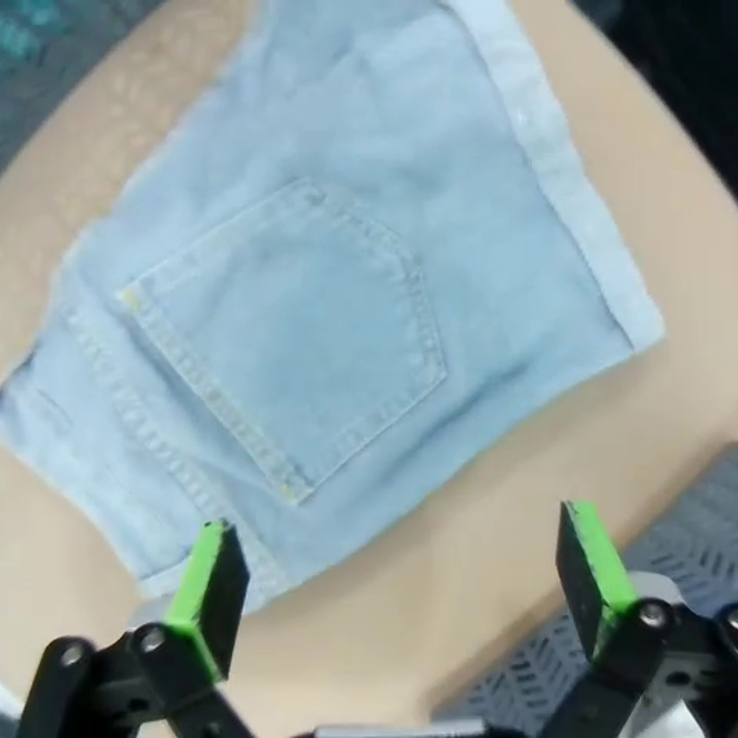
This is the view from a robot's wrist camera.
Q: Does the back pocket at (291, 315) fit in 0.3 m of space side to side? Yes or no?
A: yes
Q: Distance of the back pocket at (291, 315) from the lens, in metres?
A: 0.253 m
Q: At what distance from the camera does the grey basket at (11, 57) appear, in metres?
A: 0.169 m
